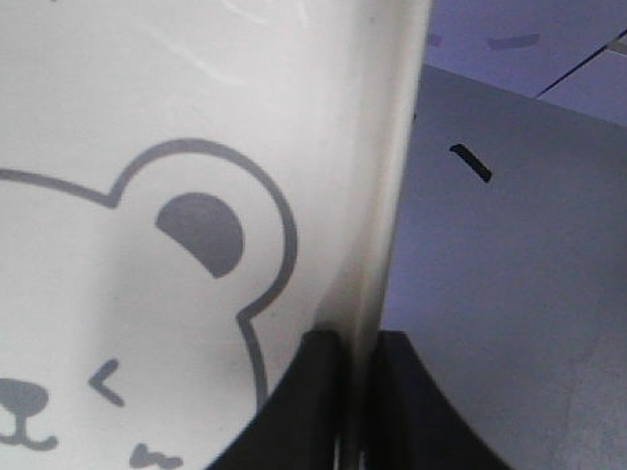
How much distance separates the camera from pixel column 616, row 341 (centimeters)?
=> 100.5 cm
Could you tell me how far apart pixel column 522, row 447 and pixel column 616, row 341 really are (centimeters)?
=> 21.7 cm
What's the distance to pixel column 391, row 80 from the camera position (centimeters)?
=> 11.6 cm
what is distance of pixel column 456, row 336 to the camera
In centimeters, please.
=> 102.5 cm
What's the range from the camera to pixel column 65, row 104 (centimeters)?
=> 12.6 cm
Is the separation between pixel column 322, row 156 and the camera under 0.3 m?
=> Yes
